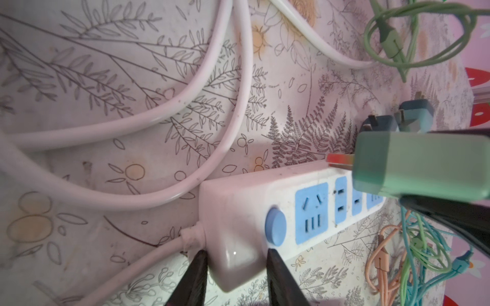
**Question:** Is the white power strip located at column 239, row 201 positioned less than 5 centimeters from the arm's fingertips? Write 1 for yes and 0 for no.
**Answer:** 1

